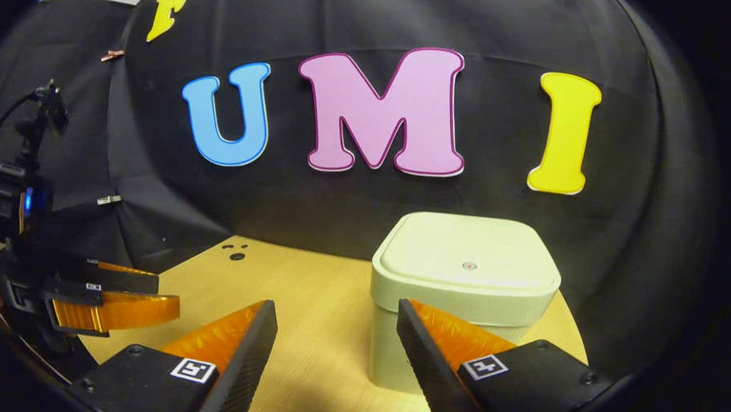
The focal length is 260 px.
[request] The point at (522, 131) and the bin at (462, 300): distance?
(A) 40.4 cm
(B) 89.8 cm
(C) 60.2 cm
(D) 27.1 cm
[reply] A
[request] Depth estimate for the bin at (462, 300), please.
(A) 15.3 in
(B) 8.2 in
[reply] B
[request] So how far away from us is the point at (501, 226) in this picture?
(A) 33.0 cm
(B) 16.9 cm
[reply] A
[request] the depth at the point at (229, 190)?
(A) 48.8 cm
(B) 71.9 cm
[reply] B
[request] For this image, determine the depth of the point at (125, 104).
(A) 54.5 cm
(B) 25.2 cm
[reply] A
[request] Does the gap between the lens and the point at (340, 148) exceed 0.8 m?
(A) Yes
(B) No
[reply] B
